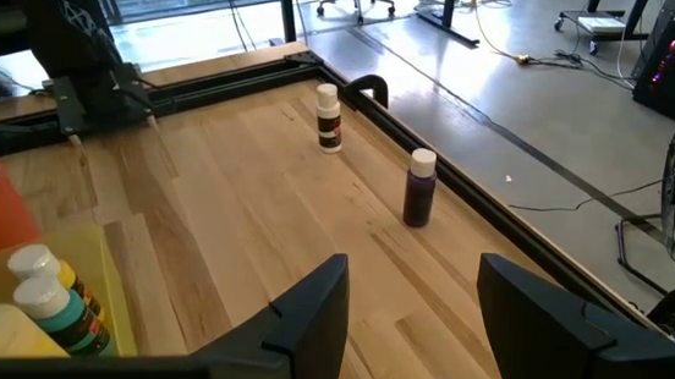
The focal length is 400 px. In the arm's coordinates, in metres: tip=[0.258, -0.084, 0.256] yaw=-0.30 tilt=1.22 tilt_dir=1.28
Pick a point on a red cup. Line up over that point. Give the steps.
Red cup: pixel (9, 225)
Where the gripper would land: below the picture
Offset right in the picture ≈ -0.363 m
Offset up in the picture ≈ 0.188 m
Picture right, in the arm's axes = (cos(yaw), sin(yaw)) = (cos(-0.30), sin(-0.30)) = (0.955, -0.296)
Picture up, in the arm's axes = (-sin(yaw), cos(yaw)) = (0.296, 0.955)
Move = offset right × picture right + offset up × picture up = -0.363 × (0.955, -0.296) + 0.188 × (0.296, 0.955) = (-0.291, 0.287) m
Target = tip + move = (0.258, -0.084) + (-0.291, 0.287) = (-0.033, 0.203) m
Length of the move = √((-0.291)² + 0.287²) = 0.409 m
Lined up to begin with (within 0.02 m)? 0.409 ≥ 0.02, so no
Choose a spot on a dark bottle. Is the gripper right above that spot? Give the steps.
Dark bottle: pixel (421, 175)
Where the gripper would land: below the picture
Offset right in the picture ≈ 0.030 m
Offset up in the picture ≈ 0.280 m
Picture right, in the arm's axes = (cos(yaw), sin(yaw)) = (cos(-0.30), sin(-0.30)) = (0.955, -0.296)
Picture up, in the arm's axes = (-sin(yaw), cos(yaw)) = (0.296, 0.955)
Move = offset right × picture right + offset up × picture up = 0.030 × (0.955, -0.296) + 0.280 × (0.296, 0.955) = (0.112, 0.259) m
Target = tip + move = (0.258, -0.084) + (0.112, 0.259) = (0.370, 0.175) m
Length of the move = √(0.112² + 0.259²) = 0.282 m
Lined up (within 0.02 m)? 0.282 ≥ 0.02, so no
